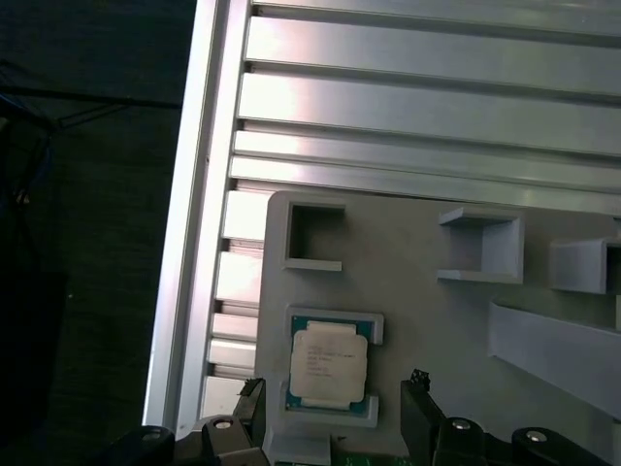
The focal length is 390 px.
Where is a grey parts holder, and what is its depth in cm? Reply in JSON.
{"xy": [486, 235], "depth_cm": 23.0}
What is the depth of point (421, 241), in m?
0.239
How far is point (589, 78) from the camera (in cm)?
24.6
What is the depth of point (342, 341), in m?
0.221
